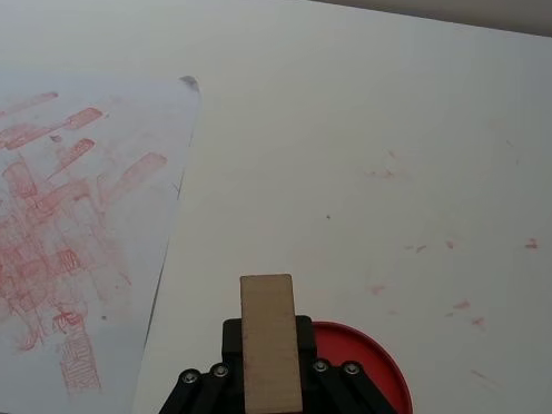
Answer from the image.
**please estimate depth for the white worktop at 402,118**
It's 28.0 centimetres away.

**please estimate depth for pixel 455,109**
It's 29.1 centimetres away.

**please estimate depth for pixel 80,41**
It's 29.6 centimetres away.

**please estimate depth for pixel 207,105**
It's 27.0 centimetres away.

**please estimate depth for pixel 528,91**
It's 31.2 centimetres away.

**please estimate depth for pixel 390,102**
It's 28.8 centimetres away.

